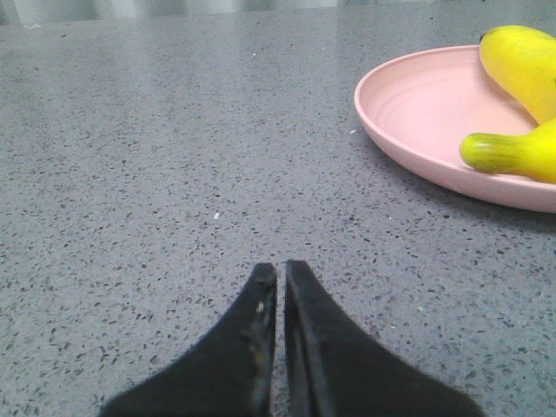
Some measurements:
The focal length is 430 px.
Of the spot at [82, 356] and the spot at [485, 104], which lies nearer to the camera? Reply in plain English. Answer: Comparing how far the spot at [82, 356] and the spot at [485, 104] are from the camera, the nearer is the spot at [82, 356].
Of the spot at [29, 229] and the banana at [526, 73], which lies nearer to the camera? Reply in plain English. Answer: Comparing how far the spot at [29, 229] and the banana at [526, 73] are from the camera, the nearer is the spot at [29, 229].
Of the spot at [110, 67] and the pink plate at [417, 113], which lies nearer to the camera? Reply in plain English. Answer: Comparing how far the spot at [110, 67] and the pink plate at [417, 113] are from the camera, the nearer is the pink plate at [417, 113].
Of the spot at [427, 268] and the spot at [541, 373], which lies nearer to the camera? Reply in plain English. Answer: Comparing how far the spot at [427, 268] and the spot at [541, 373] are from the camera, the nearer is the spot at [541, 373].
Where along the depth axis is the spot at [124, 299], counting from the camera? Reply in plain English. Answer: The spot at [124, 299] sits 17.9 centimetres from the camera.
